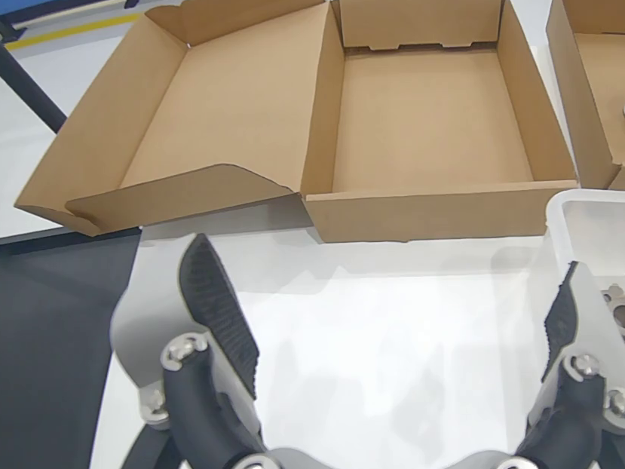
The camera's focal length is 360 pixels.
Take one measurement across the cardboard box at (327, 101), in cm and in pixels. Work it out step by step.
Actual size ~ 45.5 cm
Opposite edges: (84, 95), (552, 108)
Size in the image = sqrt((552 - 84)**2 + (108 - 95)**2) = 468 px
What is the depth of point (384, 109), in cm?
40.7
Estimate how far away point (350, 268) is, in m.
0.315
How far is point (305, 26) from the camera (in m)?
0.396
